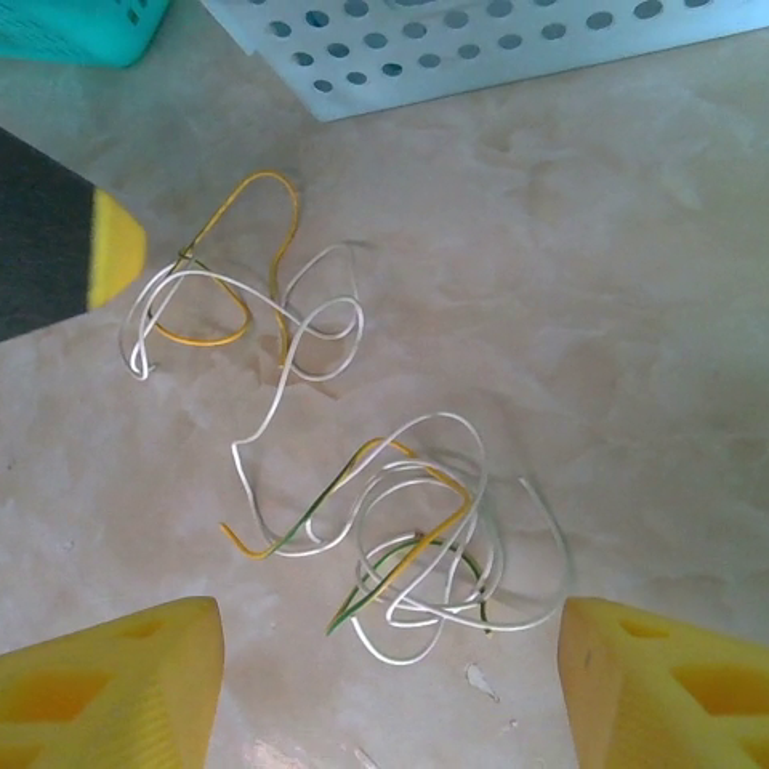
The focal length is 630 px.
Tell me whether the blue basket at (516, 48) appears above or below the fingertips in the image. The blue basket at (516, 48) appears above the fingertips in the image.
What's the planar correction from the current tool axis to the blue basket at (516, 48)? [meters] It's 0.045 m right and 0.085 m up.
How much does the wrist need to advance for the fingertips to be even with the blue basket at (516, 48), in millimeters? Estimated 180 mm.
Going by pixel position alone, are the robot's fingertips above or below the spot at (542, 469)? In the camera image, the robot's fingertips are below the spot at (542, 469).
